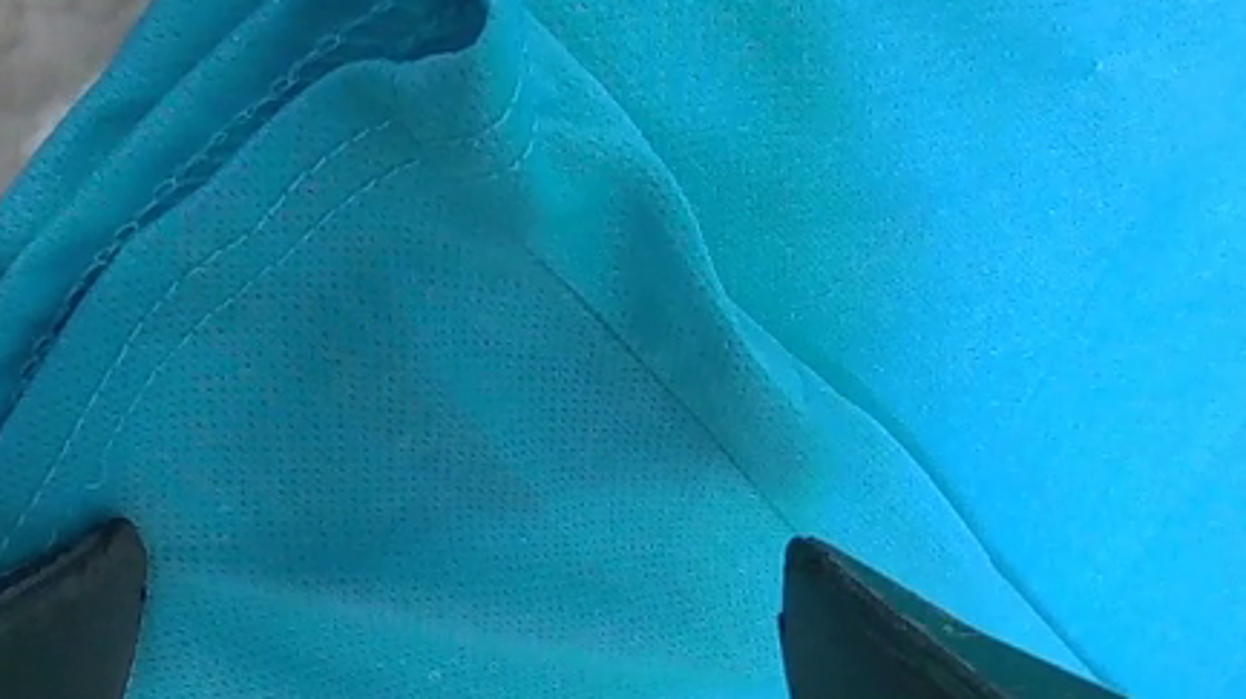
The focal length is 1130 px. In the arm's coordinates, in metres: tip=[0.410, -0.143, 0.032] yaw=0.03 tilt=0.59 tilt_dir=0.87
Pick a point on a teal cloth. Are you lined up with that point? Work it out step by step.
Teal cloth: pixel (654, 151)
Where the gripper would land: (413, 500)
Offset right in the image ≈ 0.037 m
Offset up in the image ≈ 0.047 m
Image right, in the arm's axes = (cos(yaw), sin(yaw)) = (cos(0.03), sin(0.03)) = (1.000, 0.030)
Image up, in the arm's axes = (-sin(yaw), cos(yaw)) = (-0.030, 1.000)
Move = offset right × image right + offset up × image up = 0.037 × (1.000, 0.030) + 0.047 × (-0.030, 1.000) = (0.036, 0.048) m
Target = tip + move = (0.410, -0.143) + (0.036, 0.048) = (0.446, -0.095) m
Length of the move = √(0.036² + 0.048²) = 0.060 m
Lined up (within 0.02 m)? 0.060 ≥ 0.02, so no
